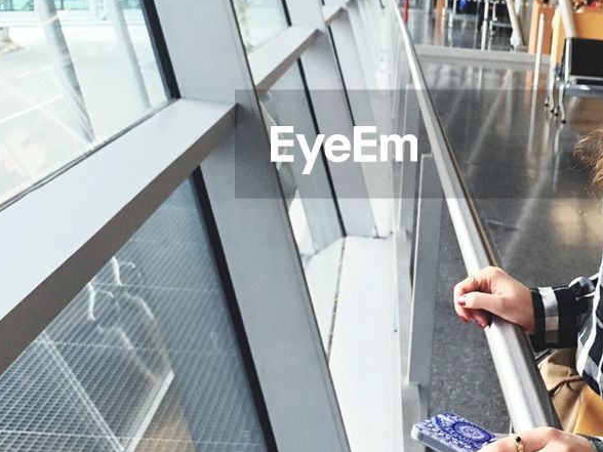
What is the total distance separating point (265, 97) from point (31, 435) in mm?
3183

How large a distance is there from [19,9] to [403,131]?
2.48 m

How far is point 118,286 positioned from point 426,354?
3.62 feet

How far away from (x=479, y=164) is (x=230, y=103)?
551 centimetres

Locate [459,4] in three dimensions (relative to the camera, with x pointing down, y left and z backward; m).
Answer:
(-8.97, -6.39, -40.52)

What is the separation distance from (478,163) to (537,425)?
7180mm

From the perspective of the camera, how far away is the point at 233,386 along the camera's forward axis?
8.57 ft

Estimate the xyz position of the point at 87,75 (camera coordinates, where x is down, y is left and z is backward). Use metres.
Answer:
(-0.34, 0.47, -2.34)

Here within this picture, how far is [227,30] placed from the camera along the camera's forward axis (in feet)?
8.21

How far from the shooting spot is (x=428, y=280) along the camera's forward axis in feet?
8.77

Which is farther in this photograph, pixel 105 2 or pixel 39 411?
pixel 105 2

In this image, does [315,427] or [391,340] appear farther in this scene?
[391,340]

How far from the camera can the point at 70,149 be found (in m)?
2.04

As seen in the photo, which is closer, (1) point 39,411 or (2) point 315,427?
(1) point 39,411

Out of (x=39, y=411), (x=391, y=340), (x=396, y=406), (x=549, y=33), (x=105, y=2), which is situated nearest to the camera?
(x=39, y=411)

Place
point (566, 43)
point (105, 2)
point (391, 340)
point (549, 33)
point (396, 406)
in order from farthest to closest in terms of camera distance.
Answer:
point (549, 33) > point (566, 43) > point (391, 340) > point (396, 406) > point (105, 2)

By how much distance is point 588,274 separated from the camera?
498 centimetres

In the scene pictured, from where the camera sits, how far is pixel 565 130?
32.8ft

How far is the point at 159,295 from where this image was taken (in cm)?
213

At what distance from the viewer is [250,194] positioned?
2599 mm

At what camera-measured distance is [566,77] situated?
10.5m

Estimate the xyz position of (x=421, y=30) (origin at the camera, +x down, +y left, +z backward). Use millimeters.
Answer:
(-5161, -3160, -26532)

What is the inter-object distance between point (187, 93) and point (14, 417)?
139 centimetres
